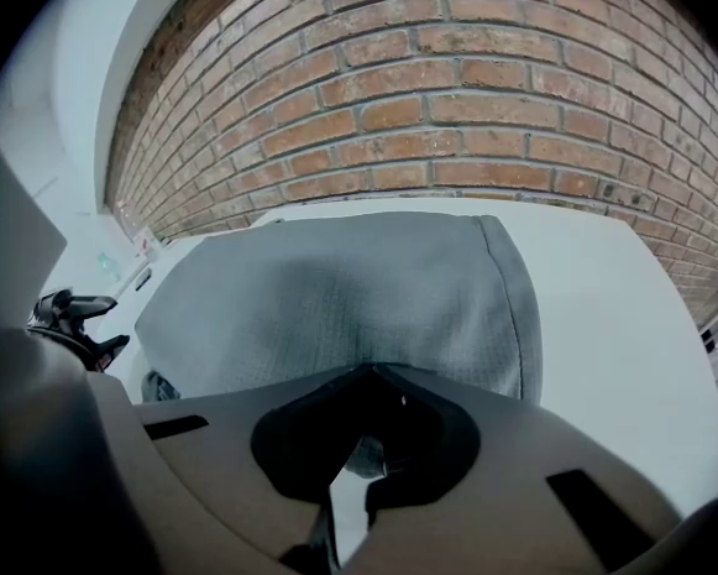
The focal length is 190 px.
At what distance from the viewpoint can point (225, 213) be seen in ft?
1.804

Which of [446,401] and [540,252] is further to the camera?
[540,252]

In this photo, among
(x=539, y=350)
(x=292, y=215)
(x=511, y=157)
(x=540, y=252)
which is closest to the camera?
(x=539, y=350)

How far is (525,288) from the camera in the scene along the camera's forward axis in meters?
0.118

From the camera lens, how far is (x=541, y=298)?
0.123 metres

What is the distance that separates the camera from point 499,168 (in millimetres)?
248

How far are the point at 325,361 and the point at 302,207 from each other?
385mm

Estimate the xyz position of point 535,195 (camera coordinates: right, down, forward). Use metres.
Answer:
(0.346, -0.177, 0.251)

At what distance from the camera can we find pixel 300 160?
35.5 cm

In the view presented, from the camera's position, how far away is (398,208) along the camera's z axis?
28.8 cm

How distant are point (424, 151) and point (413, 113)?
2.79 inches

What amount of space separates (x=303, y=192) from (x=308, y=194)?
0.046 ft

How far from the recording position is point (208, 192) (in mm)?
497

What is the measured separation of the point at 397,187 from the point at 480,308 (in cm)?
31.8

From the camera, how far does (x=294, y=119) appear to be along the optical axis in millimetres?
287

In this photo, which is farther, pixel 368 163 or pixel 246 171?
pixel 246 171

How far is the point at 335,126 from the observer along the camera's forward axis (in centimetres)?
28.5

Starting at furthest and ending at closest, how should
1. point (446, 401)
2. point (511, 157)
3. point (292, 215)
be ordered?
point (292, 215) > point (511, 157) > point (446, 401)

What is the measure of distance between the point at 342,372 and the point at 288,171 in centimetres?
45.6

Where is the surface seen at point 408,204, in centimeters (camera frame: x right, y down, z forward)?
(8.3, -14.0, 29.1)

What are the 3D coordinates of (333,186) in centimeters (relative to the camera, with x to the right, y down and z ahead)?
(-6.1, -22.8, 38.5)

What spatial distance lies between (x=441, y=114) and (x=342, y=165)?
21.2 centimetres

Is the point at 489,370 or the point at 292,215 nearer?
the point at 489,370
